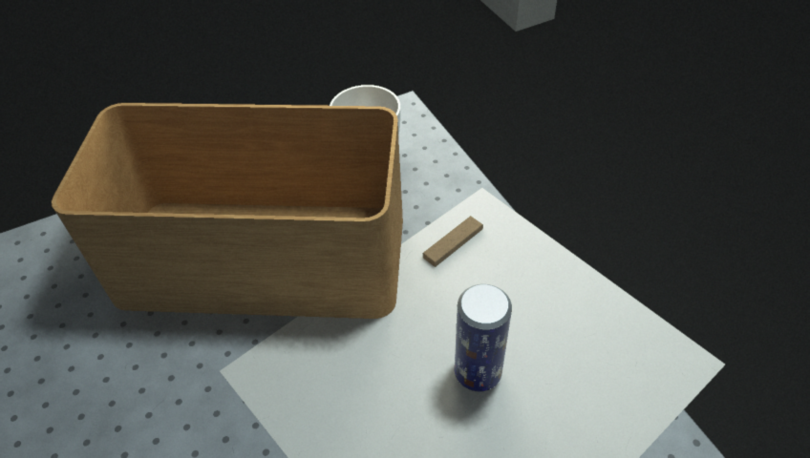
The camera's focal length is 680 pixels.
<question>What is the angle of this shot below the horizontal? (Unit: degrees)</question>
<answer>approx. 49°</answer>
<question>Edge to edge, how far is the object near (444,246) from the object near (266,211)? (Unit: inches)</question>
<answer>approx. 1 inch</answer>
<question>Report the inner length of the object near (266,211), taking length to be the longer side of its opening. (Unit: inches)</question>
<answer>approx. 14 inches</answer>
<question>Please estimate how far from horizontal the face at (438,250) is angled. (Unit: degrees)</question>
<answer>approx. 0°</answer>
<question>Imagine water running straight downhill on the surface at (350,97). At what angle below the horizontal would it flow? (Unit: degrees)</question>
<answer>approx. 88°</answer>
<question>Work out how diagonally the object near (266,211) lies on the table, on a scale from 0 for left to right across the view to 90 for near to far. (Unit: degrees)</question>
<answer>approx. 3°</answer>
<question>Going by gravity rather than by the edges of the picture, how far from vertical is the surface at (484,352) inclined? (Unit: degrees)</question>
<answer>approx. 0°</answer>
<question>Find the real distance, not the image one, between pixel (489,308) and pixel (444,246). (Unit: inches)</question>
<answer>approx. 9 inches</answer>
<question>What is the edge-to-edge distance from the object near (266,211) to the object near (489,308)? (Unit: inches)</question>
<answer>approx. 4 inches</answer>
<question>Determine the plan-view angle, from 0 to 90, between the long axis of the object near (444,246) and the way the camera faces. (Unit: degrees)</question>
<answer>approx. 48°</answer>
